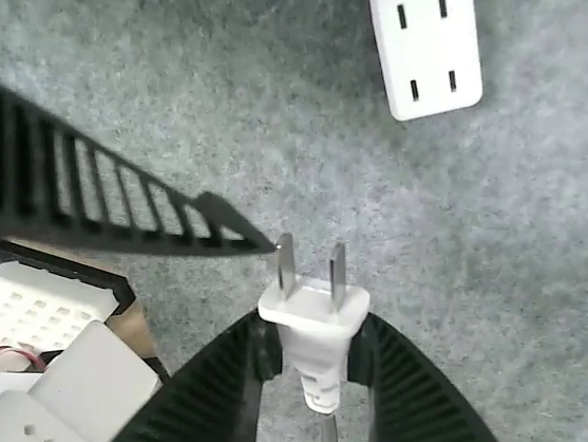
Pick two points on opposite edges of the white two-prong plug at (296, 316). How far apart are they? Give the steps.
Actual span ≈ 2.3 cm
Opposite edges: (258, 304), (354, 335)
Apparent span = √((354 − 258)² + (335 − 304)²) = 101 px
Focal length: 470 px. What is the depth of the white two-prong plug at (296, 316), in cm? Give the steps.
Distance = focal length × actual span ÷ apparent span = 470 × 2.3 ÷ 101 = 10.7 cm
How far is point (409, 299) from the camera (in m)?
0.21
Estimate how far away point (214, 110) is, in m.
0.18
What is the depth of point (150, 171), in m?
0.20
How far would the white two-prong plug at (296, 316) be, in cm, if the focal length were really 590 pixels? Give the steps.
Distance = focal length × actual span ÷ apparent span = 590 × 2.3 ÷ 101 = 13.4 cm
